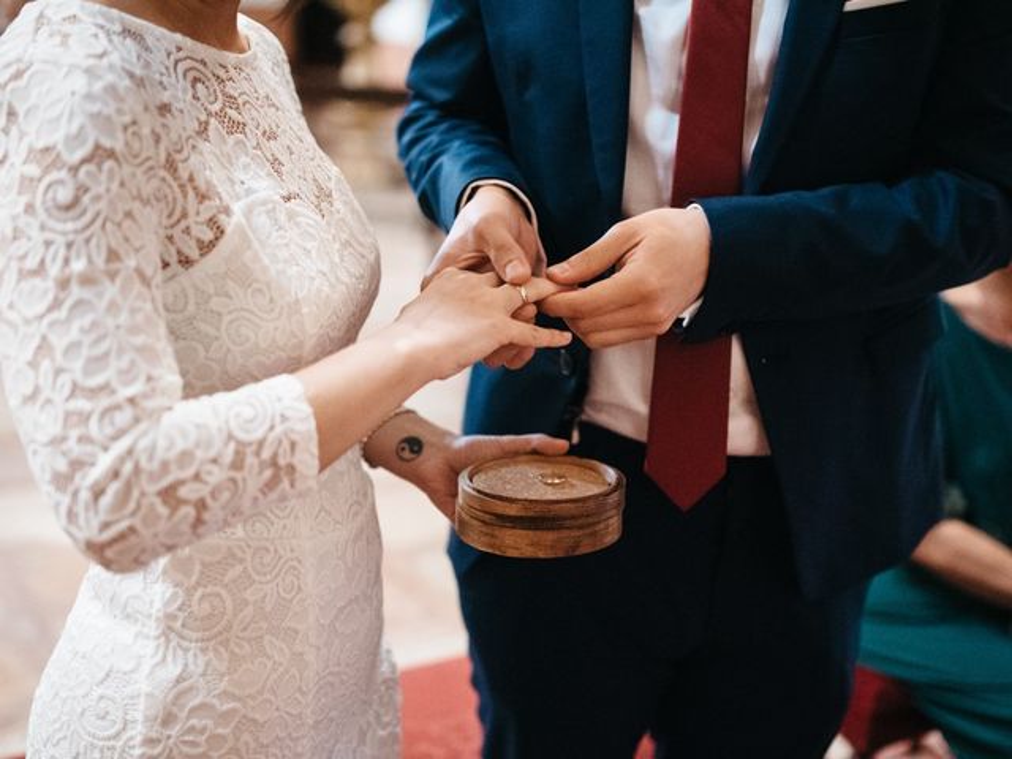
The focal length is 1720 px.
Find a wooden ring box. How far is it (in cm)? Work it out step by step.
Pixel: (539, 506)
Edge pixels: (457, 508), (623, 505)
Span in the image = √((623 - 457)² + (508 - 505)²) = 166 px
Actual span ≈ 11.5 cm
Distance from the camera = focal length × actual span / span in the image = 1720 × 11.5 / 166 = 119.2 cm
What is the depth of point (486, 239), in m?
1.253
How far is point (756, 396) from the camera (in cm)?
133.6
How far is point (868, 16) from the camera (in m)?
1.249
